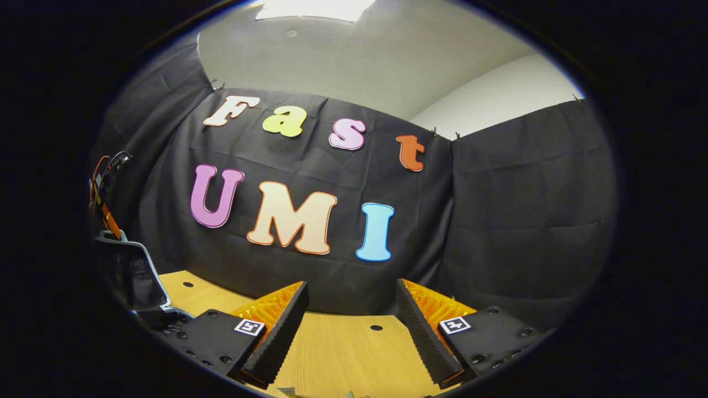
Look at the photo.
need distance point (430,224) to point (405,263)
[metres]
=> approximately 0.282 m
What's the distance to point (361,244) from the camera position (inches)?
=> approximately 29.8 in
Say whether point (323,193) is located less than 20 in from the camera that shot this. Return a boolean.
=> false
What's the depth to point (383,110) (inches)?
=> approximately 90.7 in
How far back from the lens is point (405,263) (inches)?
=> approximately 31.5 in
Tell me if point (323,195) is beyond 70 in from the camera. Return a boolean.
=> false
